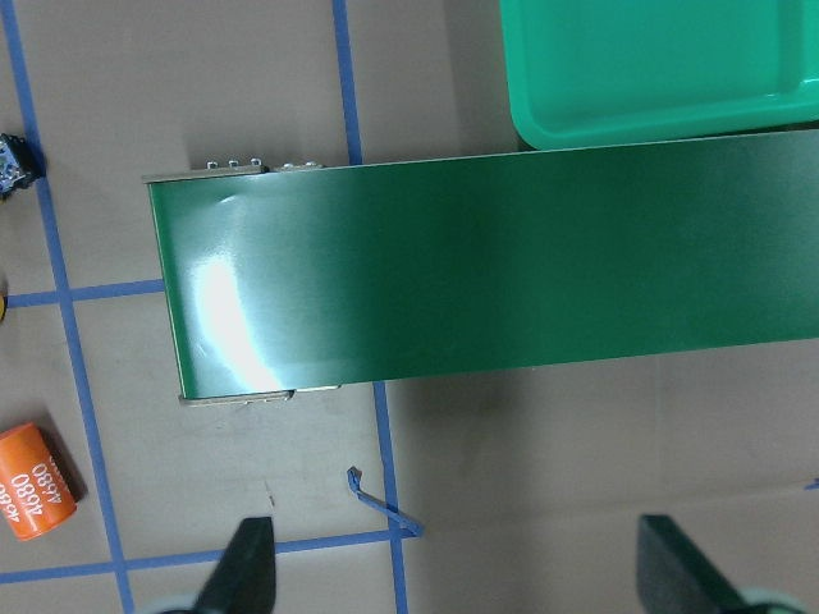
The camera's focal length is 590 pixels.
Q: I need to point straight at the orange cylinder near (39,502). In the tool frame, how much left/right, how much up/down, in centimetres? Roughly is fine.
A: 30 cm left; 12 cm down.
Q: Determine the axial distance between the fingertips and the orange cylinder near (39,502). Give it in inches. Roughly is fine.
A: 11 in.
